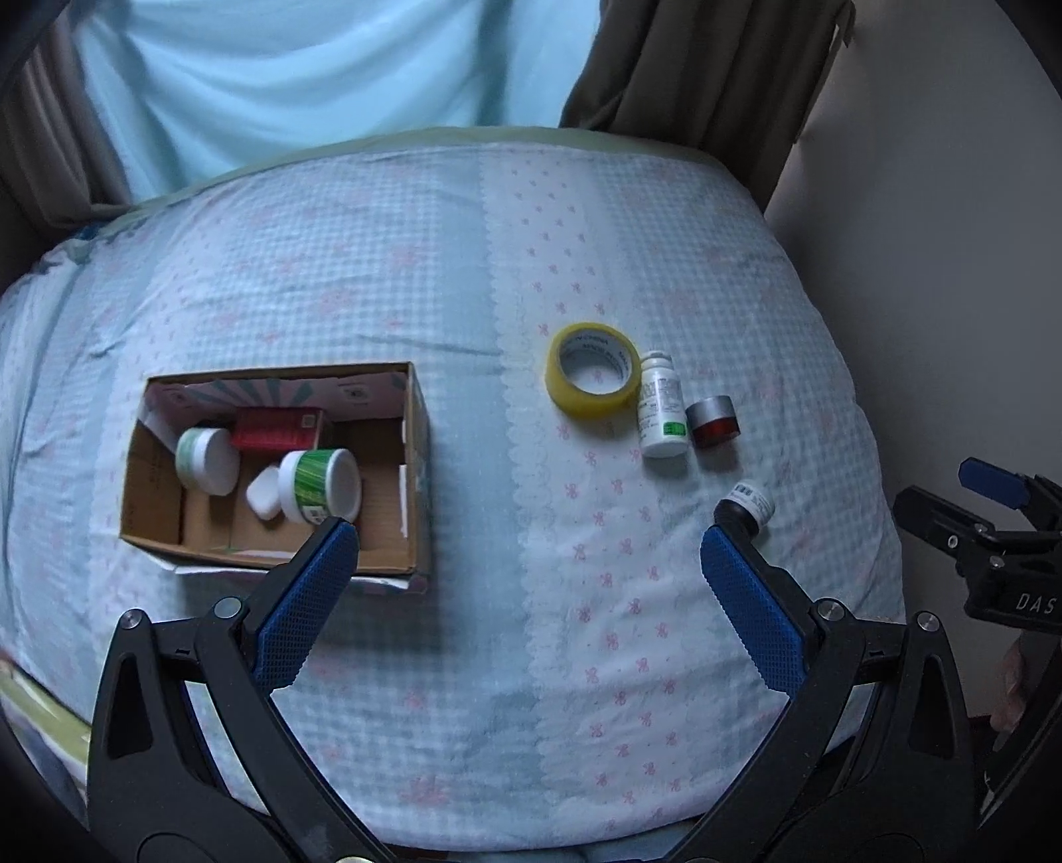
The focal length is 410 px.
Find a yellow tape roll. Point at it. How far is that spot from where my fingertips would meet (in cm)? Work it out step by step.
Where the fingertips would meet: pixel (531, 513), depth ≈ 13.1 cm
Yellow tape roll: pixel (591, 364), depth ≈ 43.9 cm
Ahead = object depth - fingertip depth = 43.9 - 13.1 = 30.8 cm
Right of the fingertips ≈ 6.4 cm
Down from the fingertips ≈ -8.1 cm
Distance = √(ahead² + right² + down²) = √(30.8² + 6.4² + (-8.1)²) = 32.5 cm
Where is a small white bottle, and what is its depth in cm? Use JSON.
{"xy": [662, 409], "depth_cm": 37.8}
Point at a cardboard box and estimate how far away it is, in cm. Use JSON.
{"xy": [374, 405], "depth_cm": 36.1}
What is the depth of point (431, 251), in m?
0.482
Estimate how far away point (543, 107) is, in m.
0.776
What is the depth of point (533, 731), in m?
0.276
